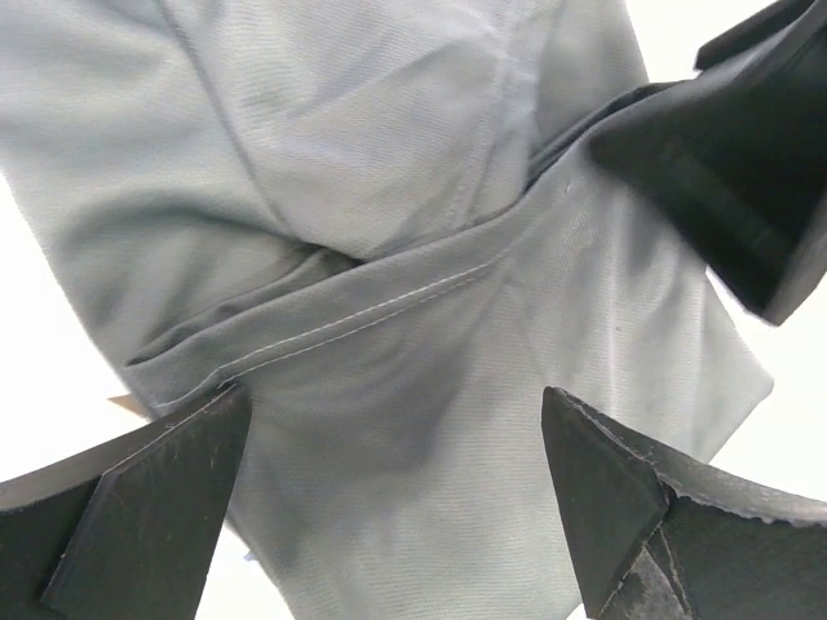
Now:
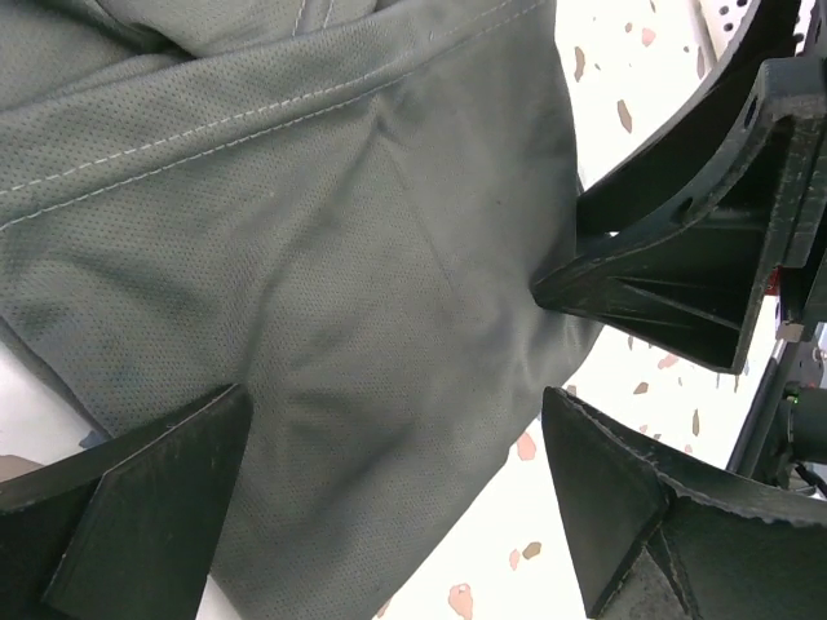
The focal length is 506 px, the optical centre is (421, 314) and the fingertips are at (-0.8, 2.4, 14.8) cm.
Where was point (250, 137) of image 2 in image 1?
[389, 316]
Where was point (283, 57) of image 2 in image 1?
[427, 257]
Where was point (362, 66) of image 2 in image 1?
[498, 247]
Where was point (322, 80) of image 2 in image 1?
[458, 267]
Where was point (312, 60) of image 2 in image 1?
[451, 255]
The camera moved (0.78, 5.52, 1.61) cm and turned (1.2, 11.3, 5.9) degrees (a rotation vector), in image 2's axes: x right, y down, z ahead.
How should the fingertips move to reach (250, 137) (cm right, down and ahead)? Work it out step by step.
In image 1: (389, 316)
Lens distortion: small
With the camera's turn undone = (389, 316) rotated by (-1.2, -11.3, -5.9) degrees = (287, 336)
Parallax in y = 336 - 137 = 199 px
Pixels from centre = 336 - 314 = 22 px
Depth = (focal length * move down - pixels from centre * move ahead) / parallax = (506 * 5.52 - 22 * 1.61) / 199 = (2793.12 - 35.42) / 199 = 2757.7 / 199 = 13.9 cm
Right of the camera = (x - centre x) * depth / focal length = (250 - 421) * 13.9 / 506 = -4.7 cm
Down from the camera = (y - centre y) * depth / focal length = (137 - 314) * 13.9 / 506 = -4.9 cm
From the fingertips = (right, down, depth) - fingertips = (-4.7, -4.9, 13.9) - (-0.8, 2.4, 14.8) = (-3.9, -7.3, -0.9) cm
Between the fingers? no
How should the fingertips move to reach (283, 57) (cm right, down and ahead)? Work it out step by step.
In image 1: (427, 257)
Lens distortion: small
With the camera's turn undone = (427, 257) rotated by (-1.2, -11.3, -5.9) degrees = (321, 272)
Parallax in y = 272 - 57 = 215 px
Pixels from centre = 272 - 314 = -42 px
Depth = (focal length * move down - pixels from centre * move ahead) / parallax = (506 * 5.52 - (-42) * 1.61) / 215 = (2793.12 - (-67.62)) / 215 = 2860.74 / 215 = 13.3 cm
Right of the camera = (x - centre x) * depth / focal length = (283 - 421) * 13.3 / 506 = -3.6 cm
Down from the camera = (y - centre y) * depth / focal length = (57 - 314) * 13.3 / 506 = -6.8 cm
From the fingertips = (right, down, depth) - fingertips = (-3.6, -6.8, 13.3) - (-0.8, 2.4, 14.8) = (-2.8, -9.2, -1.5) cm
Between the fingers? no
